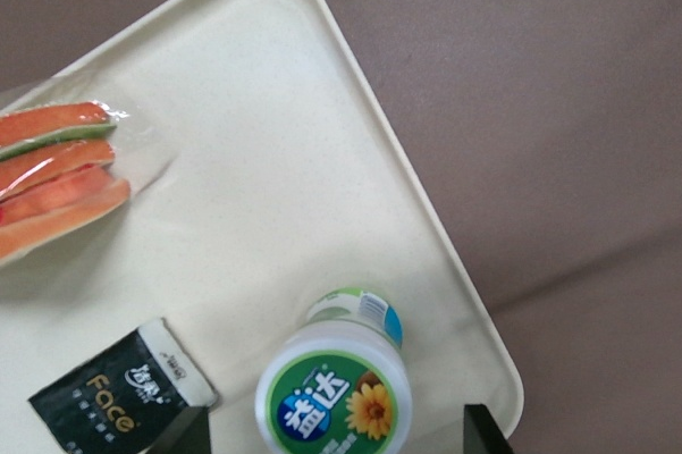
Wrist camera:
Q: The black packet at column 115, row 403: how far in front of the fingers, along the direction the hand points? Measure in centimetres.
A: 5.3
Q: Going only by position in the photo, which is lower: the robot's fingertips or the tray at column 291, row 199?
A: the robot's fingertips
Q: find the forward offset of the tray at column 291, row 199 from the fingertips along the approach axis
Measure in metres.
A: 0.074
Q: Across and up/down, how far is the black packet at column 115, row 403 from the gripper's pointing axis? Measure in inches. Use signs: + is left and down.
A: [+4.5, +0.9]
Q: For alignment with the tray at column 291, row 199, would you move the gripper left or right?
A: left
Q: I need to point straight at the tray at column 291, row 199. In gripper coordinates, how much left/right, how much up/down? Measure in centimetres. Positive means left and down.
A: [+2.9, -7.5]
